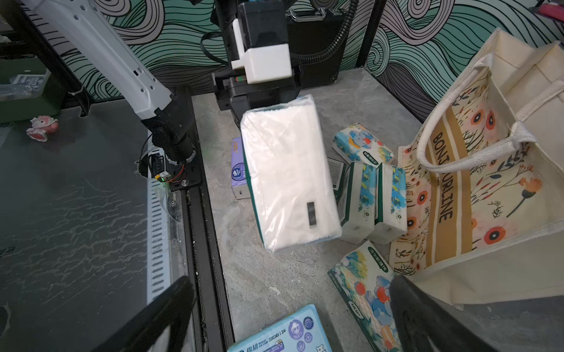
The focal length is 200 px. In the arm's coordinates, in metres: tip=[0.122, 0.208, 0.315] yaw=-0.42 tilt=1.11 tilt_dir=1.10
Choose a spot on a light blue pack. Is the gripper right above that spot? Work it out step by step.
Light blue pack: at (283, 334)
Spot straight below the gripper: (271, 320)
Error right in the image ≈ 0.017 m
Error up in the image ≈ -0.019 m
Image right, in the arm's axes = (cos(yaw), sin(yaw)) = (cos(-0.42), sin(-0.42)) = (0.913, -0.408)
Image up, in the arm's axes = (-sin(yaw), cos(yaw)) = (0.408, 0.913)
Move = error right * image right + error up * image up = 0.017 * (0.913, -0.408) + (-0.019) * (0.408, 0.913) = (0.008, -0.024) m
New position = tip + move = (0.122, 0.208) + (0.008, -0.024) = (0.130, 0.184) m
Length of the move = sqrt(0.008^2 + (-0.024)^2) = 0.025 m
Lined up (within 0.02 m)? 0.025 >= 0.02, so no
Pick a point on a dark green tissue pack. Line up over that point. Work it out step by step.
Dark green tissue pack: at (290, 182)
Spot straight below the gripper: (271, 320)
Error right in the image ≈ 0.002 m
Error up in the image ≈ 0.059 m
Image right, in the arm's axes = (cos(yaw), sin(yaw)) = (cos(-0.42), sin(-0.42)) = (0.913, -0.408)
Image up, in the arm's axes = (-sin(yaw), cos(yaw)) = (0.408, 0.913)
Move = error right * image right + error up * image up = 0.002 * (0.913, -0.408) + 0.059 * (0.408, 0.913) = (0.026, 0.053) m
New position = tip + move = (0.122, 0.208) + (0.026, 0.053) = (0.148, 0.261) m
Length of the move = sqrt(0.026^2 + 0.053^2) = 0.059 m
Lined up before moving (within 0.02 m)? 0.059 >= 0.02, so no
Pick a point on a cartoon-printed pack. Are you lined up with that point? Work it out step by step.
Cartoon-printed pack: at (366, 290)
Spot straight below the gripper: (271, 320)
Error right in the image ≈ 0.154 m
Error up in the image ≈ 0.037 m
Image right, in the arm's axes = (cos(yaw), sin(yaw)) = (cos(-0.42), sin(-0.42)) = (0.913, -0.408)
Image up, in the arm's axes = (-sin(yaw), cos(yaw)) = (0.408, 0.913)
Move = error right * image right + error up * image up = 0.154 * (0.913, -0.408) + 0.037 * (0.408, 0.913) = (0.156, -0.029) m
New position = tip + move = (0.122, 0.208) + (0.156, -0.029) = (0.278, 0.179) m
Length of the move = sqrt(0.156^2 + (-0.029)^2) = 0.159 m
Lined up (within 0.02 m)? 0.159 >= 0.02, so no
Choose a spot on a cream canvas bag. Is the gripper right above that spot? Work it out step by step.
Cream canvas bag: at (488, 182)
Spot straight below the gripper: (271, 320)
Error right in the image ≈ 0.290 m
Error up in the image ≈ 0.142 m
Image right, in the arm's axes = (cos(yaw), sin(yaw)) = (cos(-0.42), sin(-0.42)) = (0.913, -0.408)
Image up, in the arm's axes = (-sin(yaw), cos(yaw)) = (0.408, 0.913)
Move = error right * image right + error up * image up = 0.290 * (0.913, -0.408) + 0.142 * (0.408, 0.913) = (0.323, 0.011) m
New position = tip + move = (0.122, 0.208) + (0.323, 0.011) = (0.445, 0.219) m
Length of the move = sqrt(0.323^2 + 0.011^2) = 0.323 m
Lined up (within 0.02 m)? 0.323 >= 0.02, so no
